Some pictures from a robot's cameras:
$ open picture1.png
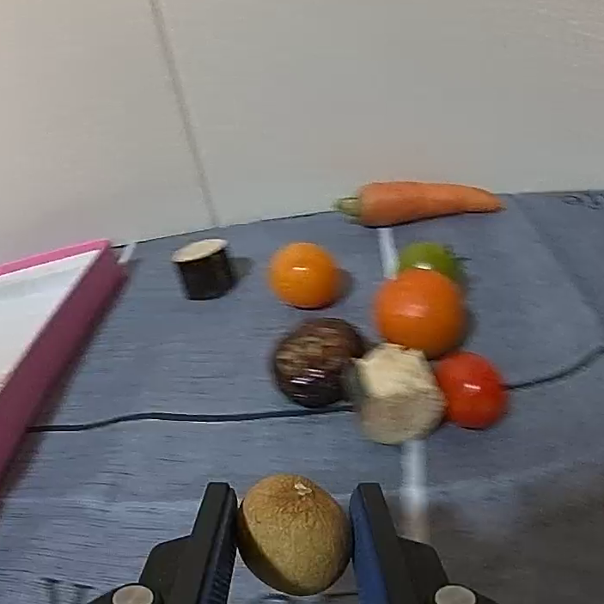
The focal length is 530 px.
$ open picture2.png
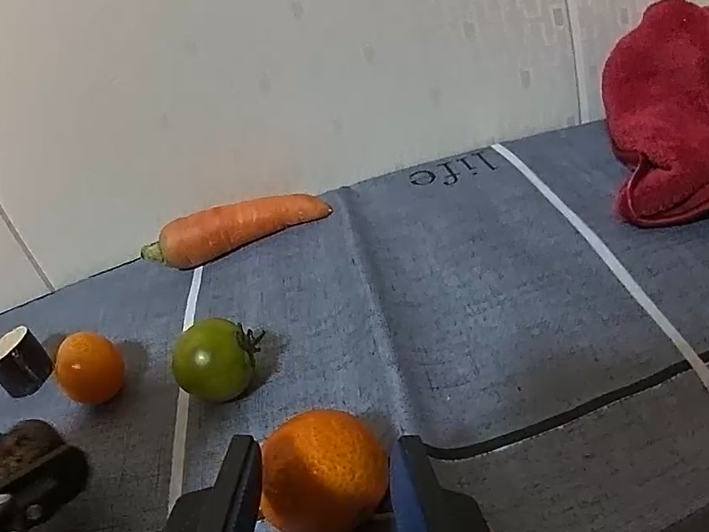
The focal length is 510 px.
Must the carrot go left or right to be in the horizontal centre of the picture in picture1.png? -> left
